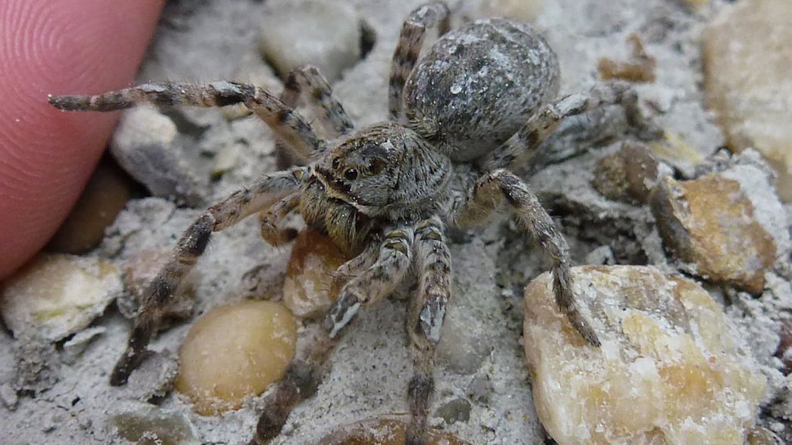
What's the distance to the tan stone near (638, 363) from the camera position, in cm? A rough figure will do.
Estimated at 5 cm.

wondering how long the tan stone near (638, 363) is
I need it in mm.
It's about 12 mm long.

